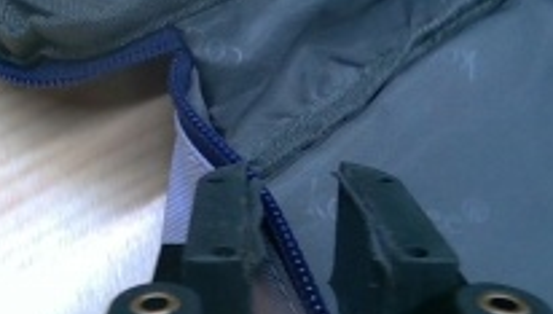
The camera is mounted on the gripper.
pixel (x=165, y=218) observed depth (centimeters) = 13.6
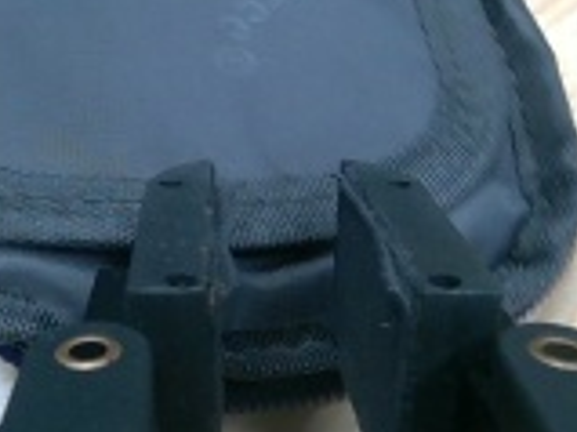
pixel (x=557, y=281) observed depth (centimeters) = 11.0
